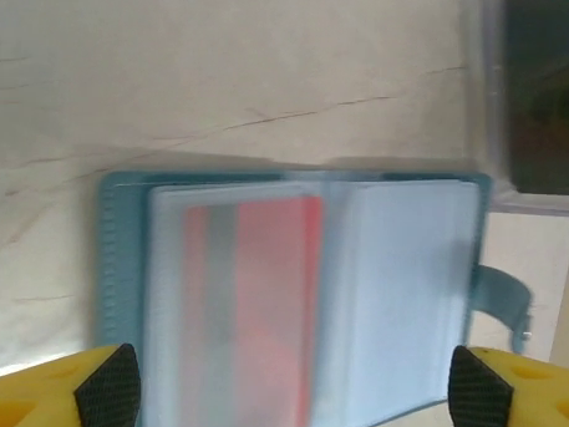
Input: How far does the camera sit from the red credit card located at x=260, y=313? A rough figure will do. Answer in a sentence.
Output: From where the picture was taken, the red credit card located at x=260, y=313 is about 6 in away.
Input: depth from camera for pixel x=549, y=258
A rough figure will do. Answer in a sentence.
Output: Pixel x=549, y=258 lies at roughly 10 in from the camera.
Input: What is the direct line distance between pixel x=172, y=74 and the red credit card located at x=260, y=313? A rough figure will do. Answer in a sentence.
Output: Taking depth into account, pixel x=172, y=74 and the red credit card located at x=260, y=313 are 3 in apart.
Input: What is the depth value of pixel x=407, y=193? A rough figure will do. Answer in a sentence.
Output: The camera is separated from pixel x=407, y=193 by 7 in.
